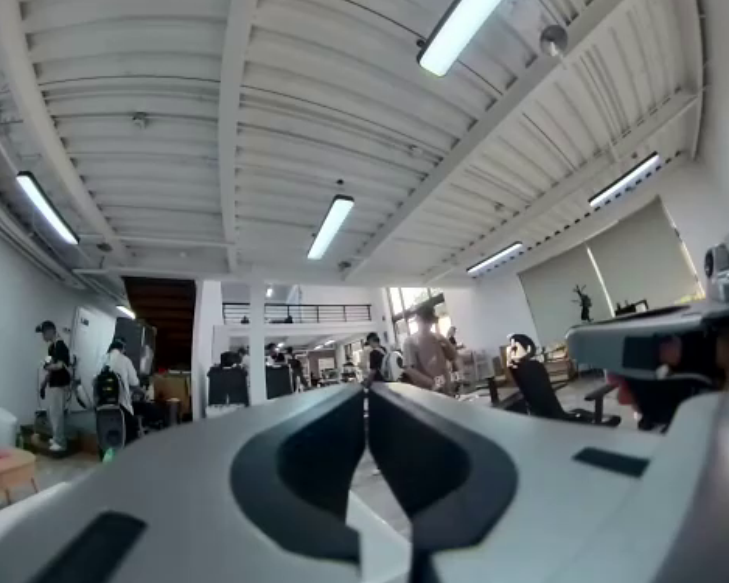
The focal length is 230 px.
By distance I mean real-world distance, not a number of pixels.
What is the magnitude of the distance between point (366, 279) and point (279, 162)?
277.4cm

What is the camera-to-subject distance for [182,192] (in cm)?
182.4

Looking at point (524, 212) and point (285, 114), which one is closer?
point (285, 114)

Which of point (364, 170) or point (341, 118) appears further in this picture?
point (364, 170)

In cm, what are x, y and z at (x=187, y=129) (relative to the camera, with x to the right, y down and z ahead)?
(-134.6, -118.3, 126.3)

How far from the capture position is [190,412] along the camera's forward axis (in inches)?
99.25

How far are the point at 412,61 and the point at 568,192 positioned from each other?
2.656 m

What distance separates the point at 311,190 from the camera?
216.3 centimetres

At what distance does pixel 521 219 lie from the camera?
2.993 m

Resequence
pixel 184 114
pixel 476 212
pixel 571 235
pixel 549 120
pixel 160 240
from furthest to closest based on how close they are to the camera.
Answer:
pixel 571 235 → pixel 476 212 → pixel 160 240 → pixel 549 120 → pixel 184 114

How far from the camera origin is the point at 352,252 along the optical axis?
139.99 inches

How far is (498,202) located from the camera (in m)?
2.725

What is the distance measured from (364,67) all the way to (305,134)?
0.671m

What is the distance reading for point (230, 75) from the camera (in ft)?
2.968

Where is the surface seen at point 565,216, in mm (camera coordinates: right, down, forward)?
(3551, -1246, 3239)

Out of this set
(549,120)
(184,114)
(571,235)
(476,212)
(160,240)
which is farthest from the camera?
(571,235)

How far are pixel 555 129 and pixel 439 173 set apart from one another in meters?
1.323

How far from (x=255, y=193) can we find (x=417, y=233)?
2.219 meters

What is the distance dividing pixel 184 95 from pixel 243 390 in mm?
3461

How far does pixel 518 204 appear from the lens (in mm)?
2792

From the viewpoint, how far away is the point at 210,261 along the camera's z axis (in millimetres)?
3120

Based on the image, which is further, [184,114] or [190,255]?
[190,255]

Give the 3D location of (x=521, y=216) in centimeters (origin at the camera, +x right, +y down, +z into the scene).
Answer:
(234.0, -107.2, 297.3)
